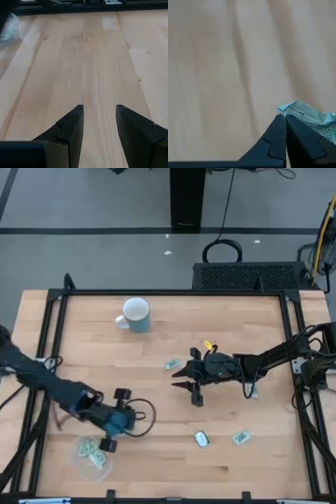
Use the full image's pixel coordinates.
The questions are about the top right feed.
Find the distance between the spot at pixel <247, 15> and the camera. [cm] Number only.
20.7
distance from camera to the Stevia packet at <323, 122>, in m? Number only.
0.111
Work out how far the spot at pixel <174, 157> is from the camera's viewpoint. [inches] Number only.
6.9
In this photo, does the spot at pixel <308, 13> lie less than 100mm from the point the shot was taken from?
No.
